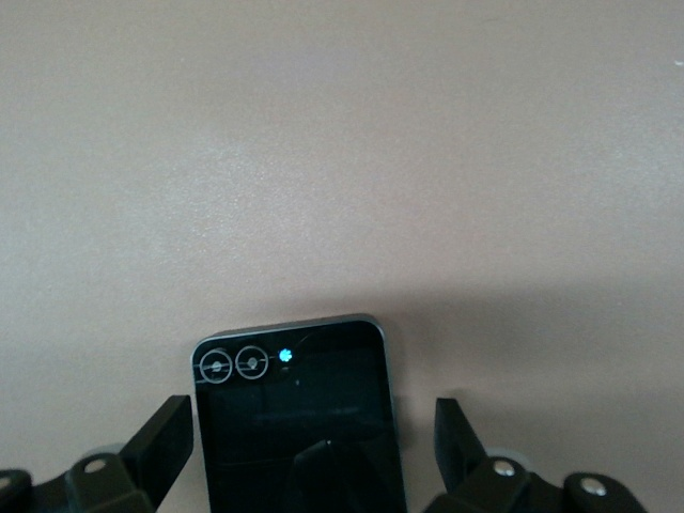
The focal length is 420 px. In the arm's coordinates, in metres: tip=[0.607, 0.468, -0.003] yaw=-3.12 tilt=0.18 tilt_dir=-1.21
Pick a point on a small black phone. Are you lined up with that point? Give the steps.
Small black phone: at (300, 422)
Going straight down, the gripper lands at: (317, 408)
Offset right in the image ≈ -0.006 m
Offset up in the image ≈ -0.004 m
Image right, in the arm's axes = (cos(yaw), sin(yaw)) = (cos(-3.12), sin(-3.12)) = (-1.000, -0.022)
Image up, in the arm's axes = (-sin(yaw), cos(yaw)) = (0.022, -1.000)
Move = offset right · image right + offset up · image up = -0.006 · (-1.000, -0.022) + (-0.004) · (0.022, -1.000) = (0.006, 0.004) m
Target = tip + move = (0.607, 0.468) + (0.006, 0.004) = (0.613, 0.472) m
Distance to move = √(0.006² + 0.004²) = 0.007 m
Lined up (within 0.02 m)? 0.007 < 0.02, so yes
